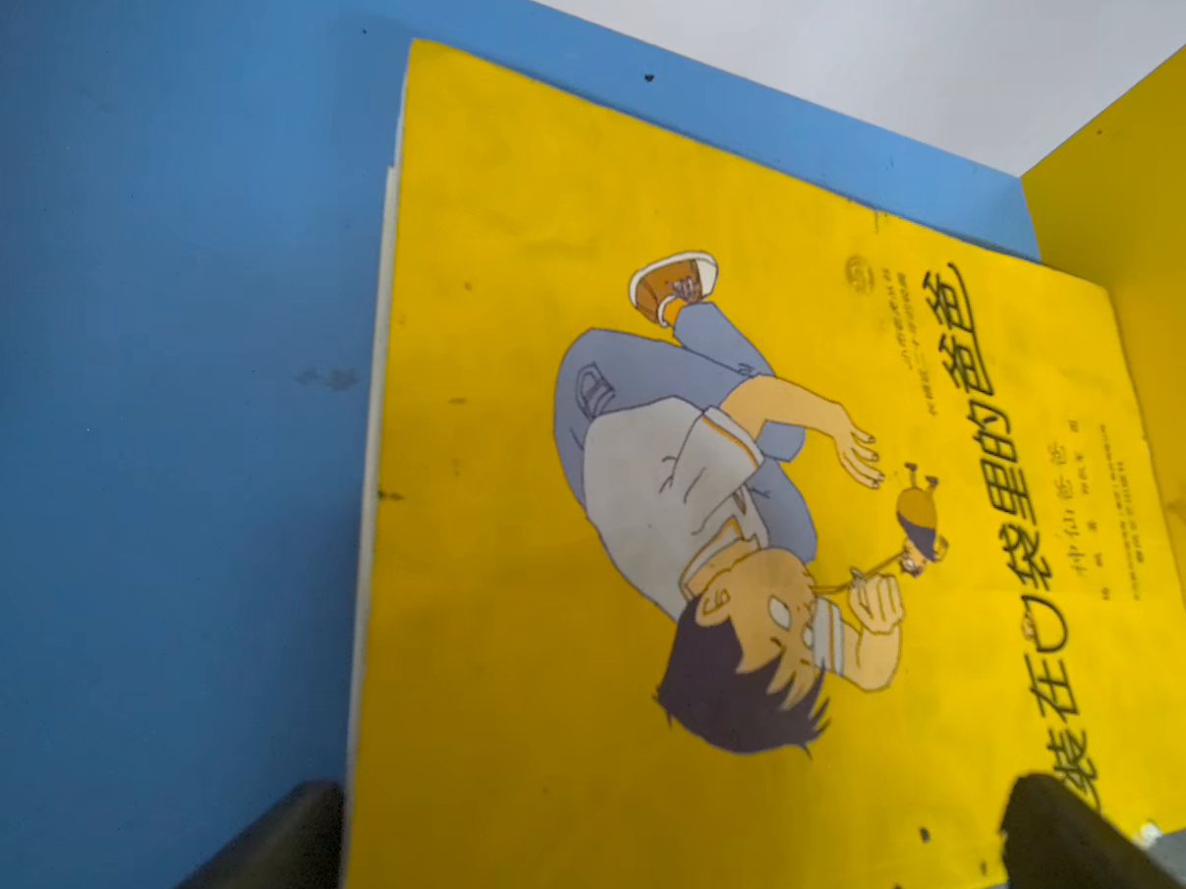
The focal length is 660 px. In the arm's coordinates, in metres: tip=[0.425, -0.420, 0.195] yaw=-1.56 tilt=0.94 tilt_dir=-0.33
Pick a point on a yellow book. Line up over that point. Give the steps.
Yellow book: pixel (730, 474)
Where the gripper would land: (625, 819)
Gap right in the picture ≈ 0.020 m
Gap up in the picture ≈ 0.056 m
Picture right, in the arm's axes = (cos(yaw), sin(yaw)) = (cos(-1.56), sin(-1.56)) = (0.011, -1.000)
Picture up, in the arm's axes = (-sin(yaw), cos(yaw)) = (1.000, 0.011)
Move = gap right × picture right + gap up × picture up = 0.020 × (0.011, -1.000) + 0.056 × (1.000, 0.011) = (0.056, -0.019) m
Target = tip + move = (0.425, -0.420) + (0.056, -0.019) = (0.481, -0.439) m
Length of the move = √(0.056² + (-0.019)²) = 0.059 m
Lined up to begin with (within 0.02 m)? 0.059 ≥ 0.02, so no
